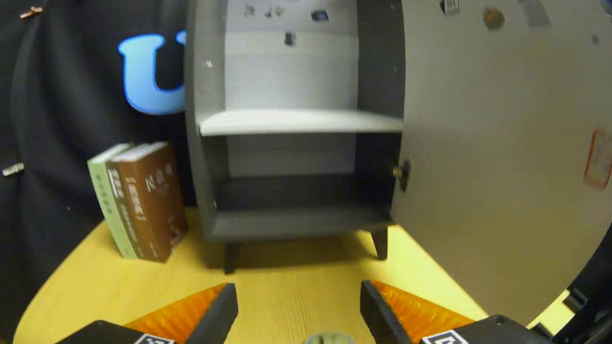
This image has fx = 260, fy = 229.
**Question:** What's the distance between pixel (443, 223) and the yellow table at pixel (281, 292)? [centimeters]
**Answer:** 31.2

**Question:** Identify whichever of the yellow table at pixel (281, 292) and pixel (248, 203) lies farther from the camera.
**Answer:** pixel (248, 203)

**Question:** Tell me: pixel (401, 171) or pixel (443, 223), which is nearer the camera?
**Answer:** pixel (443, 223)

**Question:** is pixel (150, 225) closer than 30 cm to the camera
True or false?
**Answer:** False.

